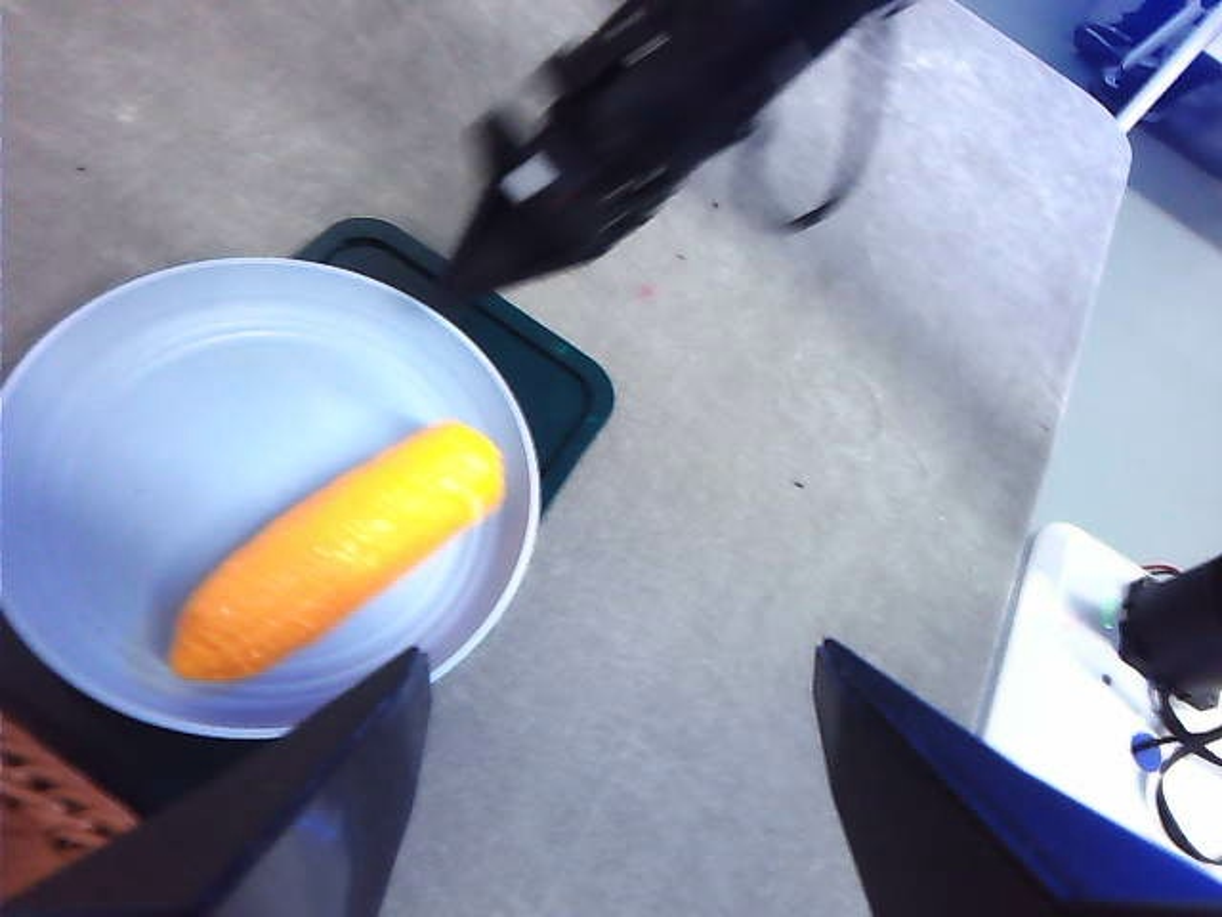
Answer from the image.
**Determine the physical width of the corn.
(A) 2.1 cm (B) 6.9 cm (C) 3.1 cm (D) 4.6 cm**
D

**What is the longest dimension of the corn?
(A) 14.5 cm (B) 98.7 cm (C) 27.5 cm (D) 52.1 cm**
A

